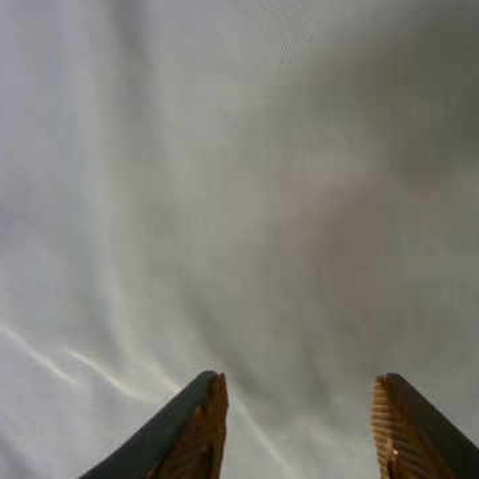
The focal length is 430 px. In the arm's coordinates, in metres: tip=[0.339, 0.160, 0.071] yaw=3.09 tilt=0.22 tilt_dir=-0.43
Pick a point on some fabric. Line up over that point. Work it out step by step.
Fabric: at (304, 194)
Where the gripper would land: (339, 263)
Gap right in the picture ~ -0.014 m
Gap up in the picture ~ 0.025 m
Picture right, in the arm's axes = (cos(yaw), sin(yaw)) = (cos(3.09), sin(3.09)) = (-0.999, 0.052)
Picture up, in the arm's axes = (-sin(yaw), cos(yaw)) = (-0.052, -0.999)
Move = gap right * picture right + gap up * picture up = -0.014 * (-0.999, 0.052) + 0.025 * (-0.052, -0.999) = (0.013, -0.026) m
Goal = tip + move = (0.339, 0.160) + (0.013, -0.026) = (0.352, 0.134) m
Distance to move = sqrt(0.013**2 + (-0.026)**2) = 0.029 m
Lined up already (within 0.02 m)? 0.029 >= 0.02, so no
